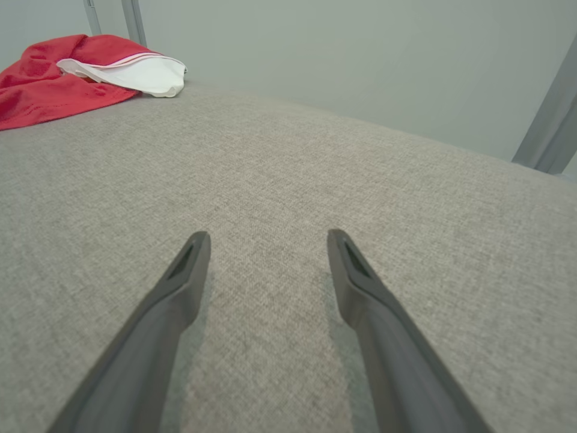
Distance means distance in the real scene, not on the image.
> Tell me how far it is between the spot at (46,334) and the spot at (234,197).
distance from the spot at (46,334) to the spot at (234,197) is roughly 3.8 inches
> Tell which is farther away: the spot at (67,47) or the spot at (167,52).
For the spot at (67,47) versus the spot at (167,52), the deeper object is the spot at (167,52).
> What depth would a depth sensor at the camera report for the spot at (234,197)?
Seen from the camera, the spot at (234,197) lies at a depth of 6.1 inches.
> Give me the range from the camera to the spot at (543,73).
In camera coordinates, the spot at (543,73) has a depth of 17.2 inches.
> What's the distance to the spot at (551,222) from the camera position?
From the viewpoint of this photo, the spot at (551,222) is 6.2 inches away.
